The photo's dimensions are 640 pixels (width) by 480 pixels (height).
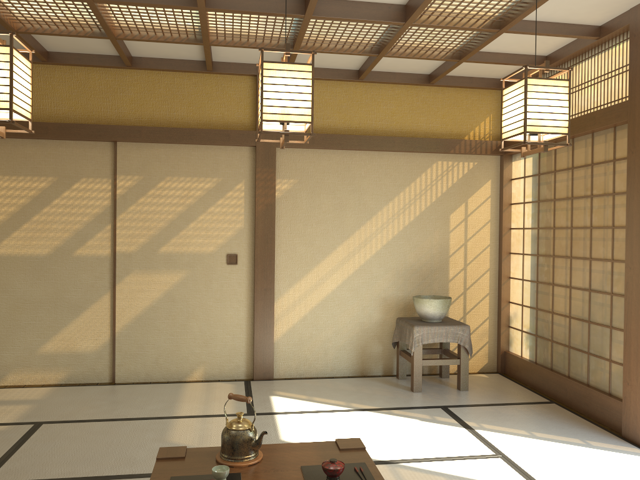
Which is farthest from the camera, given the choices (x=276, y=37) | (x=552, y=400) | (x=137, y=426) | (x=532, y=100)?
(x=552, y=400)

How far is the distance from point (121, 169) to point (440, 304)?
318 cm

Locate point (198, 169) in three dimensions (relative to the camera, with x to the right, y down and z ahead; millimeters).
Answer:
(-1146, -669, 5225)

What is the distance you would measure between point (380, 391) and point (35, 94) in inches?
161

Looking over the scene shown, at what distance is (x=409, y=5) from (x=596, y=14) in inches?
53.5

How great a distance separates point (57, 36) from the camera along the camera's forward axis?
14.9 ft

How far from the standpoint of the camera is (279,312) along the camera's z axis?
536 cm

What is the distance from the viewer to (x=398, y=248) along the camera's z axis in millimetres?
5542

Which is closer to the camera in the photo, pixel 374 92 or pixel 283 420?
pixel 283 420

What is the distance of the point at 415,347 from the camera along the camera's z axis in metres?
4.89

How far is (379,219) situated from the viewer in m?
5.51

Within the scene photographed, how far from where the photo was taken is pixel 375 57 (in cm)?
475

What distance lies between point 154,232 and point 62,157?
1061 mm

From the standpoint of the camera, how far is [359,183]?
547cm

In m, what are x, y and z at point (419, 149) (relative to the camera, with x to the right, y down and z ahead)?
(0.98, -0.89, 5.49)

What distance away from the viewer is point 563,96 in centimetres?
248

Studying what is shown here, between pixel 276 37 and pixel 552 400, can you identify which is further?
pixel 552 400

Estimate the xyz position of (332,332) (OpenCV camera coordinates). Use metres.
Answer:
(0.12, 0.91, 5.45)

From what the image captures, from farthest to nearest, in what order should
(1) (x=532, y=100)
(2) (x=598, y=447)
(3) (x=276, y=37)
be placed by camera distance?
(3) (x=276, y=37), (2) (x=598, y=447), (1) (x=532, y=100)

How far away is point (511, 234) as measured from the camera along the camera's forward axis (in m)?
5.64

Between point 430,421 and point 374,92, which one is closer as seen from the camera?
point 430,421

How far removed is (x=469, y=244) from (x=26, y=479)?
427 centimetres

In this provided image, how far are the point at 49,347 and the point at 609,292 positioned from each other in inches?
188
